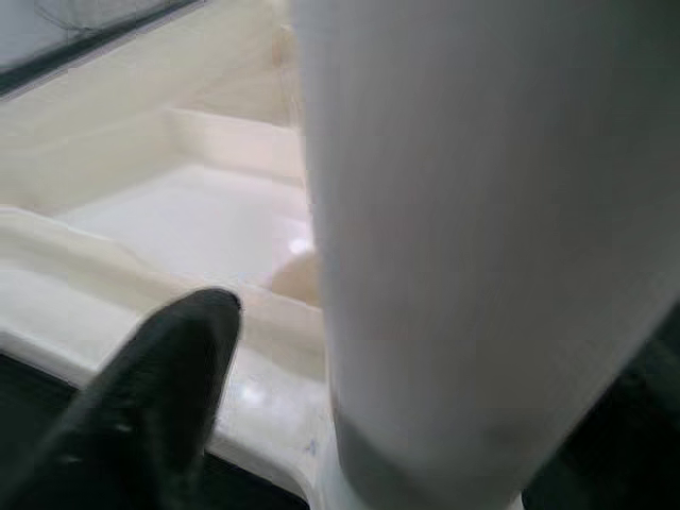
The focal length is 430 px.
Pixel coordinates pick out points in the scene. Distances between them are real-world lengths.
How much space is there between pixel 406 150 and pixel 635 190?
2.0 cm

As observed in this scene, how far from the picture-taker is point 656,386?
0.058 metres

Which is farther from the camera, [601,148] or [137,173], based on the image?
[137,173]

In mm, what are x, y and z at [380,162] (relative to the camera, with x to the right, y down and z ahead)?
(4, -8, 38)

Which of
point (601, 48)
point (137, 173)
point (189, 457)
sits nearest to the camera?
point (601, 48)

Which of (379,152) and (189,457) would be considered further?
(189,457)

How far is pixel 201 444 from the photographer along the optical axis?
7.1 centimetres

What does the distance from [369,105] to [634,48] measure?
0.79 inches

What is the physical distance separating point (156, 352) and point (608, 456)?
7.0 centimetres

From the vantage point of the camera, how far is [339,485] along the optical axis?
8.5 cm

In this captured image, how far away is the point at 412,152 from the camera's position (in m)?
0.036

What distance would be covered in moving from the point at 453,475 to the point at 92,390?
0.179ft

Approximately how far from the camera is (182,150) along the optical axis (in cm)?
28.0

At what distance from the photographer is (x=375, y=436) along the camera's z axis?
0.062 meters

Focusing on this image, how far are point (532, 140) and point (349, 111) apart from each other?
15 millimetres

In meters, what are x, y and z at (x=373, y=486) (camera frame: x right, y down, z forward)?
(0.006, 0.040, 0.073)

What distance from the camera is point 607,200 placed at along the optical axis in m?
0.037

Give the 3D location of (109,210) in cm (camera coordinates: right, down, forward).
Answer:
(-13.3, -2.3, 24.7)

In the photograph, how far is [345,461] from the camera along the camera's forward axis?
7.7cm

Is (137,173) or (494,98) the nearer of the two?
(494,98)

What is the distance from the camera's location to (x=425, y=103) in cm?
3.4

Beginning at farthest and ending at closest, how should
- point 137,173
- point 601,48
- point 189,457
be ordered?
1. point 137,173
2. point 189,457
3. point 601,48
